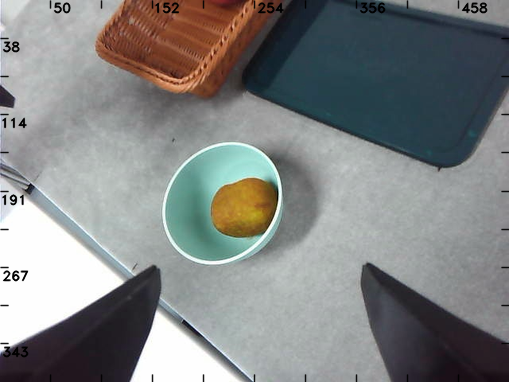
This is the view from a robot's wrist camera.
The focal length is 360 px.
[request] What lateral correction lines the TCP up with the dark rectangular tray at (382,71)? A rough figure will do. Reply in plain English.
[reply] It comes to 13 cm right.
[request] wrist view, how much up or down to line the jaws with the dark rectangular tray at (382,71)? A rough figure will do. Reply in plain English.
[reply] Roughly 5 cm up.
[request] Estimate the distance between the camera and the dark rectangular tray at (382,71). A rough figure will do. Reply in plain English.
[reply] Somewhere near 38 cm.
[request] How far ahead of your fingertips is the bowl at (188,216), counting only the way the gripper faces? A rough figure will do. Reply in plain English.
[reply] About 23 cm along the axis.
